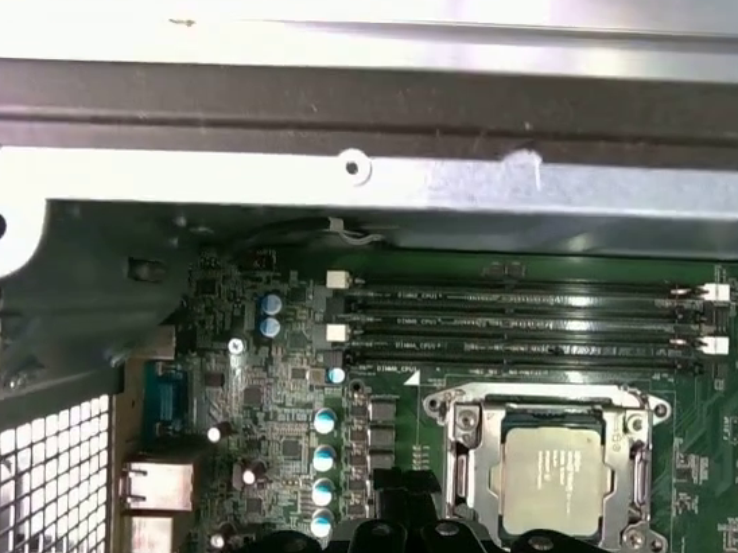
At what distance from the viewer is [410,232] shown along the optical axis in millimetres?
202

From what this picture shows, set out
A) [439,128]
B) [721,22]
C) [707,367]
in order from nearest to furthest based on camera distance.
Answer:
[439,128], [707,367], [721,22]

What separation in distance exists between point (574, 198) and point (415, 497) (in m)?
0.094

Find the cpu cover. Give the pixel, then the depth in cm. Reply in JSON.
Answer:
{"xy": [477, 440], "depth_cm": 21.3}

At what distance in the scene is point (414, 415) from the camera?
0.218 metres

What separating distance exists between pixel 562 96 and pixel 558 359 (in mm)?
166

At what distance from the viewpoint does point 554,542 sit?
0.349 ft

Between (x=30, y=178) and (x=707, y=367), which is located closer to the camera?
(x=30, y=178)

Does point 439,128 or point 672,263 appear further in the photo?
point 672,263

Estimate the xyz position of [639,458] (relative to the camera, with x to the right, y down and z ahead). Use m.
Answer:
(0.109, 0.073, 0.212)

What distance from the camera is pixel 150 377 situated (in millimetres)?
207

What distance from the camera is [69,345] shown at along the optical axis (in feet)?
0.395

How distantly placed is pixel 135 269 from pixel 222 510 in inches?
5.04

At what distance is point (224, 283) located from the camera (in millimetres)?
220

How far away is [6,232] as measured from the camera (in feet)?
0.240

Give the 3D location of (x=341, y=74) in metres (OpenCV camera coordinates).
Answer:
(-0.004, -0.027, 0.071)

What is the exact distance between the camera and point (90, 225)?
109 millimetres

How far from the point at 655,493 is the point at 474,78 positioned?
0.215m
